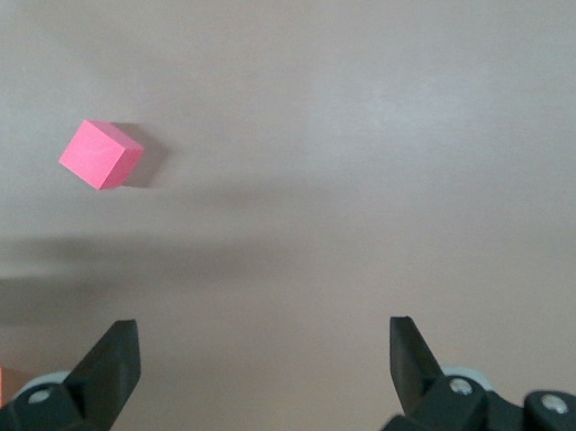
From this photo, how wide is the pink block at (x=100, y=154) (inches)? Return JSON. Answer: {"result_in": 3.1}
